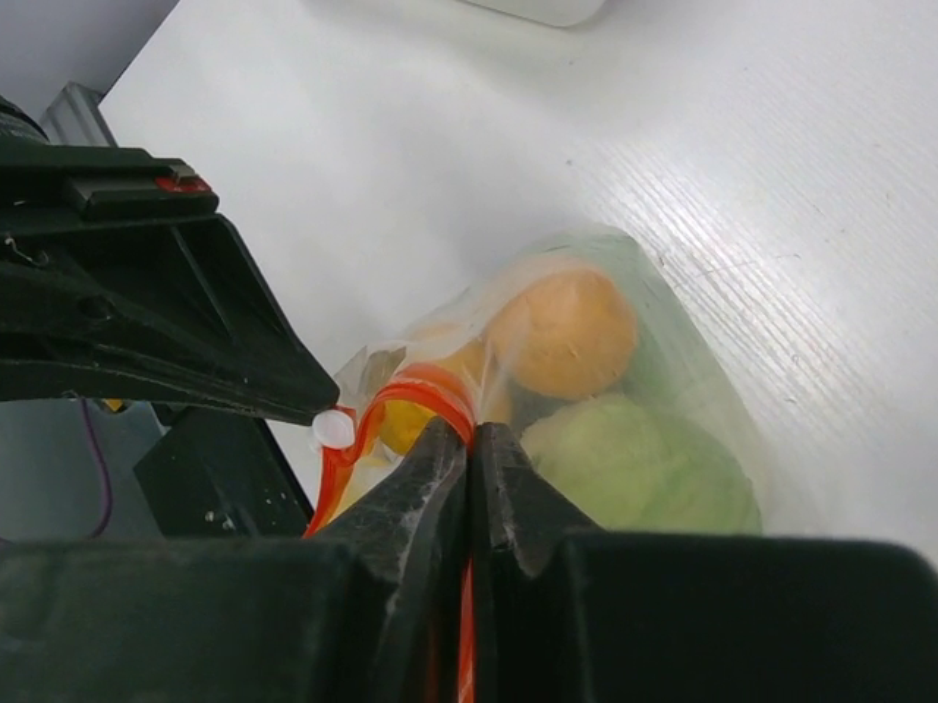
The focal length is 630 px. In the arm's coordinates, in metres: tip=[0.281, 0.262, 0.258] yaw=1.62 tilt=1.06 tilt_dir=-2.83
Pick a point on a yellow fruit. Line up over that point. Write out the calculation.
Yellow fruit: at (560, 336)
Going straight down, the gripper lands at: (647, 428)
Gap right in the picture ≈ -0.003 m
Gap up in the picture ≈ 0.033 m
Picture right, in the arm's axes = (cos(yaw), sin(yaw)) = (cos(1.62), sin(1.62)) = (-0.049, 0.999)
Picture up, in the arm's axes = (-sin(yaw), cos(yaw)) = (-0.999, -0.049)
Move = gap right · picture right + gap up · picture up = -0.003 · (-0.049, 0.999) + 0.033 · (-0.999, -0.049) = (-0.033, -0.005) m
Goal = tip + move = (0.281, 0.262) + (-0.033, -0.005) = (0.248, 0.257) m
Length of the move = √((-0.033)² + (-0.005)²) = 0.033 m
Lined up already (within 0.02 m)? 0.033 ≥ 0.02, so no
